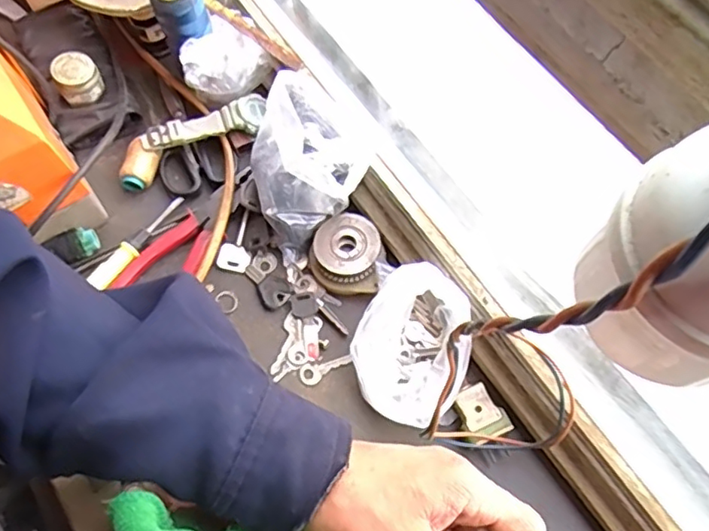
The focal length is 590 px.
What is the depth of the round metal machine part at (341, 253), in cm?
51.4
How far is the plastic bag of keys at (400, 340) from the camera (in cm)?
46.7
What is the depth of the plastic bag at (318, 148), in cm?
49.2
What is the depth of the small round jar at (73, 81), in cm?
55.3
